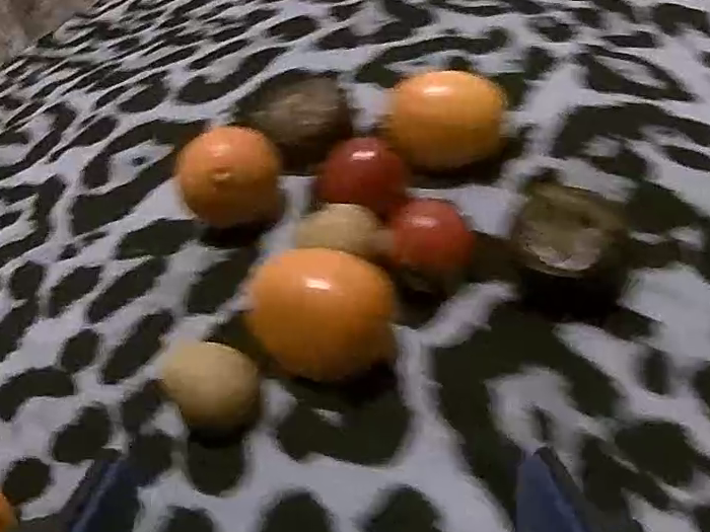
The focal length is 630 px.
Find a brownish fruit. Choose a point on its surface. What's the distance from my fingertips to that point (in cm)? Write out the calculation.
Where the fingertips would meet: pixel (326, 469), depth ~ 12.9 cm
Brownish fruit: pixel (213, 384), depth ~ 16.7 cm
Ahead = object depth - fingertip depth = 16.7 - 12.9 = 3.8 cm
Right of the fingertips ~ -3.0 cm
Down from the fingertips ~ -1.3 cm
Distance = sqrt(ahead**2 + right**2 + down**2) = sqrt(3.8**2 + (-3.0)**2 + (-1.3)**2) = 5.0 cm
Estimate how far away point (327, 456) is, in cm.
16.3
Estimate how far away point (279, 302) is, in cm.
16.8
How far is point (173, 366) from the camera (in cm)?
17.3
